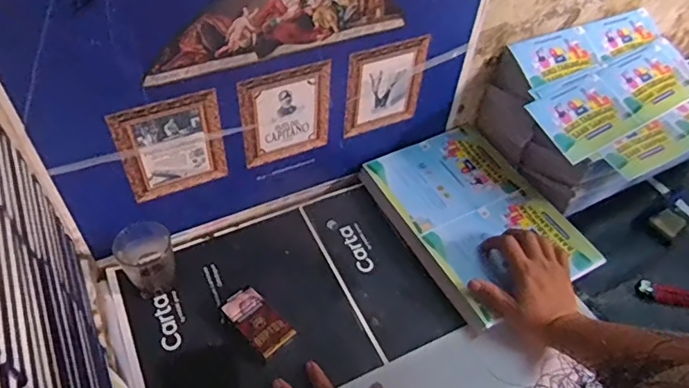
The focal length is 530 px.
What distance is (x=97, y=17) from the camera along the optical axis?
19.30 inches

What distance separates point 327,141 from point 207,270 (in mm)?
244

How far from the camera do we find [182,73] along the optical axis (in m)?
0.569

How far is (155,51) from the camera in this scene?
0.539 meters

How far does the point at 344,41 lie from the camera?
641 millimetres

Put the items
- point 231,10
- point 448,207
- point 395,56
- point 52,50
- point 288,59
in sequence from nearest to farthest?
1. point 52,50
2. point 231,10
3. point 288,59
4. point 395,56
5. point 448,207

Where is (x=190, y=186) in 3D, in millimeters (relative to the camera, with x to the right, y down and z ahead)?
(-203, -10, 695)

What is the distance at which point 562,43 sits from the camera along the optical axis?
2.605 ft

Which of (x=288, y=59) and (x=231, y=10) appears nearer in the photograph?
(x=231, y=10)

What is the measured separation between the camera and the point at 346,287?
2.326 ft

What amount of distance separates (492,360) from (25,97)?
1.917 feet

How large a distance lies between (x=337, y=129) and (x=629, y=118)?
16.37 inches

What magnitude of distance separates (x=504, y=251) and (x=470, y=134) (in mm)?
235

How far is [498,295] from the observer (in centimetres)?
65.3

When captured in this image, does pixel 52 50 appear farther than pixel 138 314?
No

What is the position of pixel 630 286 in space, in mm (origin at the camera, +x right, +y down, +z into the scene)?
(393, 127, 722)

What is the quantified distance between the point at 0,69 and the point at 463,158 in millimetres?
610

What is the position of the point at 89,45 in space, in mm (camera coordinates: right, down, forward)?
(-245, -142, 503)

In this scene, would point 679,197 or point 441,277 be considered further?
point 679,197

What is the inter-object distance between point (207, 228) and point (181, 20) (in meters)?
0.328

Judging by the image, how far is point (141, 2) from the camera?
0.499 meters

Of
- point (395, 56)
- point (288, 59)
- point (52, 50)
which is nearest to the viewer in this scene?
point (52, 50)

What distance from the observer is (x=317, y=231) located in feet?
2.496
